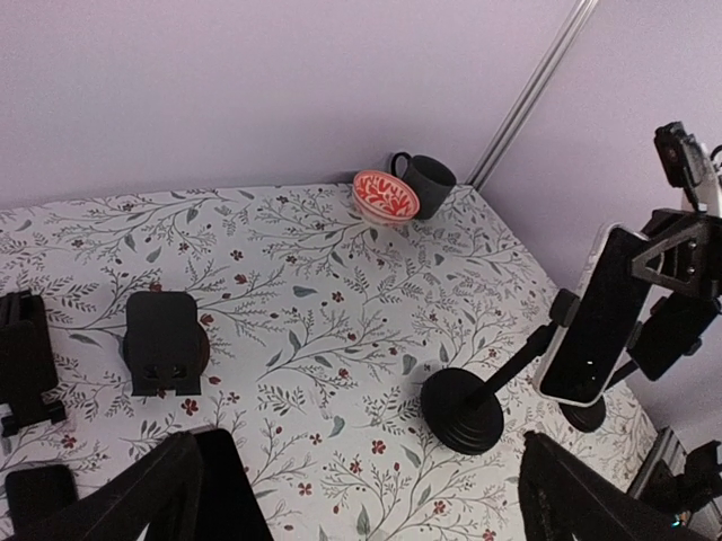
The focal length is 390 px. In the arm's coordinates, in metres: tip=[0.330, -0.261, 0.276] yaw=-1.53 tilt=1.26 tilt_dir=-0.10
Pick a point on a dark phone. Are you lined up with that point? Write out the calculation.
Dark phone: pixel (51, 479)
Spot straight below the gripper: (241, 527)
Offset right in the picture ~ -0.174 m
Offset up in the picture ~ -0.003 m
Picture right, in the arm's axes = (cos(yaw), sin(yaw)) = (cos(-1.53), sin(-1.53)) = (0.041, -0.999)
Picture up, in the arm's axes = (-sin(yaw), cos(yaw)) = (0.999, 0.041)
Move = offset right * picture right + offset up * picture up = -0.174 * (0.041, -0.999) + (-0.003) * (0.999, 0.041) = (-0.010, 0.174) m
Target = tip + move = (0.330, -0.261) + (-0.010, 0.174) = (0.320, -0.087) m
Distance to move = sqrt((-0.010)**2 + 0.174**2) = 0.174 m
Lined up (within 0.02 m)? 0.174 >= 0.02, so no
